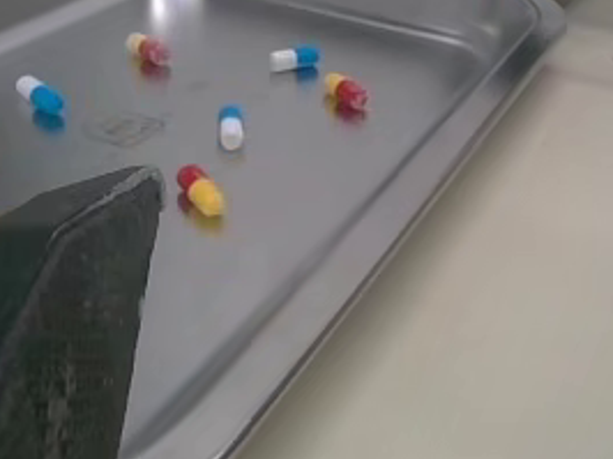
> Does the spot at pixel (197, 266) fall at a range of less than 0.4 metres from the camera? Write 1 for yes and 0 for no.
1
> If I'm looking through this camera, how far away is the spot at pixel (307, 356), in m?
0.17 metres.
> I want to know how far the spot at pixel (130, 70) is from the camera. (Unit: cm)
33 centimetres.
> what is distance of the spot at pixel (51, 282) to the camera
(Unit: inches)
3 inches.
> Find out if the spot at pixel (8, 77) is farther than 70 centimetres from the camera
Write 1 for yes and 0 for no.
0
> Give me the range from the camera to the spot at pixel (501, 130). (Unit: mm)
301 millimetres.
